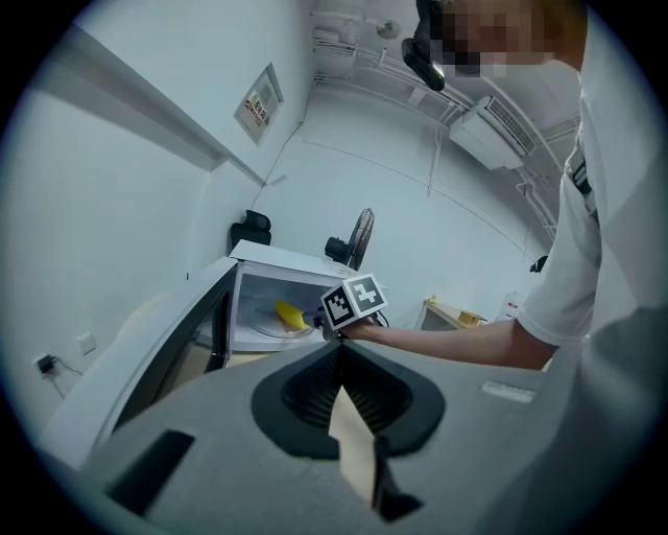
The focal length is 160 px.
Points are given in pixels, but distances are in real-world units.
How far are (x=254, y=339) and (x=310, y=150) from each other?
6.343 feet

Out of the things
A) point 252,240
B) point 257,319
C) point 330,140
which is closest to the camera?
point 257,319

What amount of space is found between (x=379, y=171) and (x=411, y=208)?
0.573m

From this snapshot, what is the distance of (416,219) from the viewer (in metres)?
1.733

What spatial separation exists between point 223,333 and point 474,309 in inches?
117.68

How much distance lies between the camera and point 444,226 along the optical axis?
176.0 cm

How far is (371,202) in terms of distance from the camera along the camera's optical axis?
1683 millimetres

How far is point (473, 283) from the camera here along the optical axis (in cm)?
189.8

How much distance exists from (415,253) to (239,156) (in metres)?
2.004

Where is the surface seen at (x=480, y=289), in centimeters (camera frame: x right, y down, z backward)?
(220.9, 38.8, -192.2)

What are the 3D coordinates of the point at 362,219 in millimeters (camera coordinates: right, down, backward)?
(200, -358, -1216)

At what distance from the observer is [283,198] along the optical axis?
163.0 centimetres

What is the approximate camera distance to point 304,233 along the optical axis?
170.1 cm

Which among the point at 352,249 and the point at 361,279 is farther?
the point at 352,249

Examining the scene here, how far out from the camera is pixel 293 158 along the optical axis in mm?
1564

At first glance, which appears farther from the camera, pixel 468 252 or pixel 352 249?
pixel 468 252

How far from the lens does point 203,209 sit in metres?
0.883
